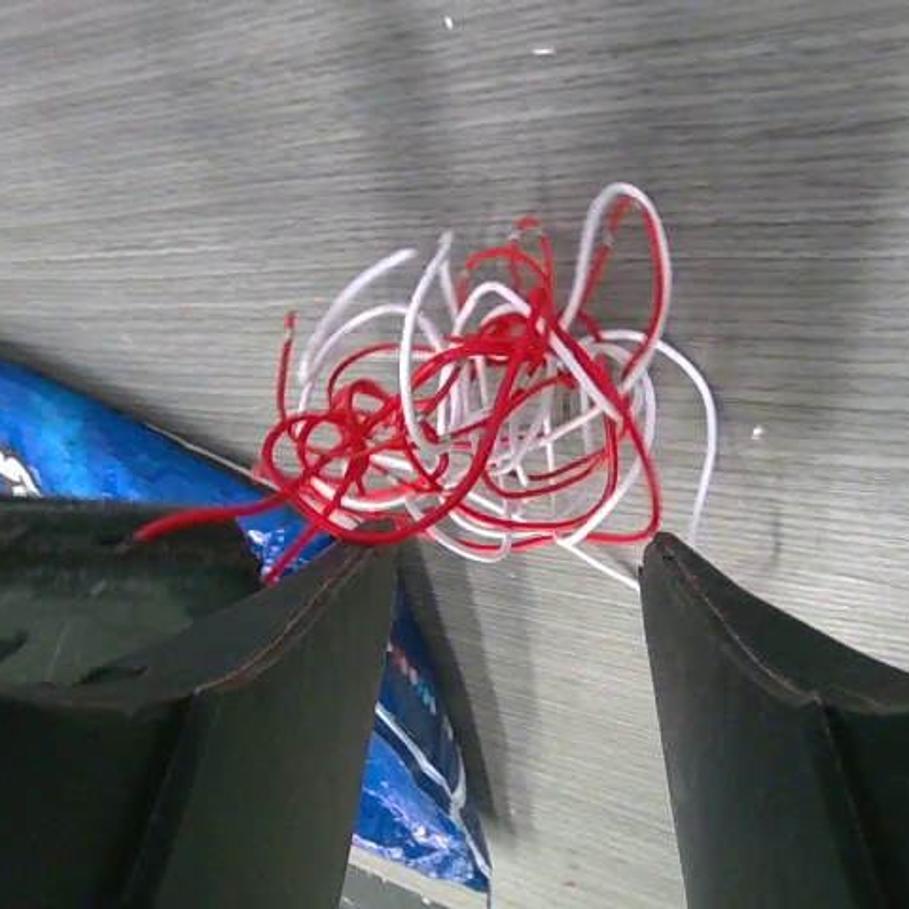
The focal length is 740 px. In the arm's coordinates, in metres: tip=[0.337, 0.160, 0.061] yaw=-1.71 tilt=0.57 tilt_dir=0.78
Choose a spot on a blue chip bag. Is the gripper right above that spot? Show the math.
Blue chip bag: pixel (6, 430)
Where the gripper would land: (596, 449)
Gap right in the picture: about -0.222 m
Gap up in the picture: about -0.042 m (measured in the arm's xy plane; from this camera angle, the point appears above the landing spot)
Picture right, in the arm's axes = (cos(yaw), sin(yaw)) = (cos(-1.71), sin(-1.71)) = (-0.139, -0.990)
Picture up, in the arm's axes = (-sin(yaw), cos(yaw)) = (0.990, -0.139)
Move = gap right * picture right + gap up * picture up = -0.222 * (-0.139, -0.990) + (-0.042) * (0.990, -0.139) = (-0.011, 0.226) m
Goal = tip + move = (0.337, 0.160) + (-0.011, 0.226) = (0.326, 0.386) m
Length of the move = sqrt((-0.011)^2 + 0.226^2) = 0.226 m
Lined up (within 0.02 m)? 0.226 >= 0.02, so no
